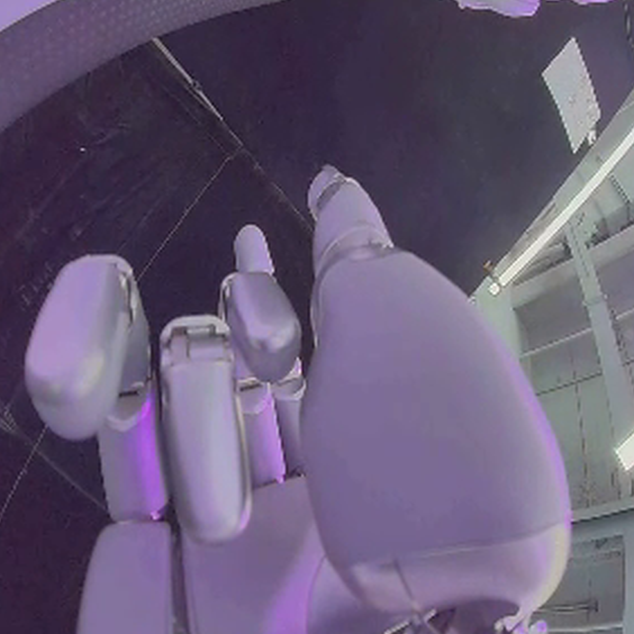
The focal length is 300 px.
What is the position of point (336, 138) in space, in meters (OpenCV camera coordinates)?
(0.055, -0.435, 0.853)

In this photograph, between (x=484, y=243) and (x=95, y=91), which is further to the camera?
(x=484, y=243)

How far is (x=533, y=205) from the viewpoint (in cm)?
94.3

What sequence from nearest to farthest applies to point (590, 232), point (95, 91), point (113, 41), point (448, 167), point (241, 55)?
1. point (113, 41)
2. point (95, 91)
3. point (241, 55)
4. point (448, 167)
5. point (590, 232)

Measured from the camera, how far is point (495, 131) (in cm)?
82.7

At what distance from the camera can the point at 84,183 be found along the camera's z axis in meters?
0.601

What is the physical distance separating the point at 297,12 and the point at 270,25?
8.3 cm

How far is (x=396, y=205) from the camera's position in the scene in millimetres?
953

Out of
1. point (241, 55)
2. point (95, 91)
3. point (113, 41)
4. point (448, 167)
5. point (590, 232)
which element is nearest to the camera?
point (113, 41)

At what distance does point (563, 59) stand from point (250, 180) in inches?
45.41

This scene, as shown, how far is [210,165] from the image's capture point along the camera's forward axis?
2.653ft

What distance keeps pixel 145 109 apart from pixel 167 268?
37.6 centimetres

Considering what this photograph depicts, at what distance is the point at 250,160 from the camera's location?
87.3 cm

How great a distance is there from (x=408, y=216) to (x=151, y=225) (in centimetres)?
79.0

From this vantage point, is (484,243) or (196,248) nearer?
(196,248)

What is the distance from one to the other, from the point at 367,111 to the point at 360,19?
225 millimetres

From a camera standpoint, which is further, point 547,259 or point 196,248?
point 547,259

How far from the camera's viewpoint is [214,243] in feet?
2.625

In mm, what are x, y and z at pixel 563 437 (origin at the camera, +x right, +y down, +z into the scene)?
(2000, 834, 1912)

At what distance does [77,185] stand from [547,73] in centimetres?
145.8

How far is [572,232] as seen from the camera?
204.0cm

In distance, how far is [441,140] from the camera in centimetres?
85.0

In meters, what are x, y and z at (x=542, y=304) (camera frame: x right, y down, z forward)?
(2.125, -0.065, 2.360)
